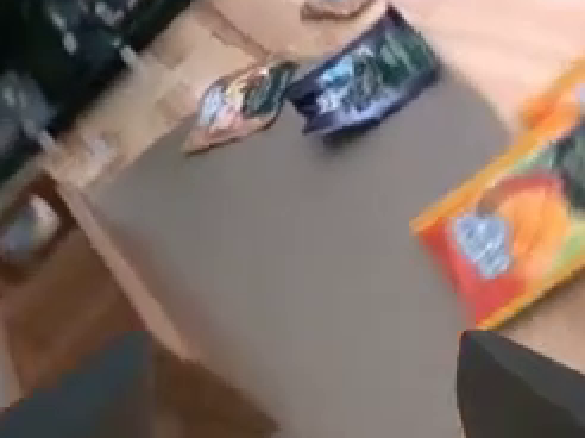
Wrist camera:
For a two-finger grasp, how wide is the dark sachet at 360,84?
Options: 0.074 m | 0.019 m | 0.037 m

0.074 m

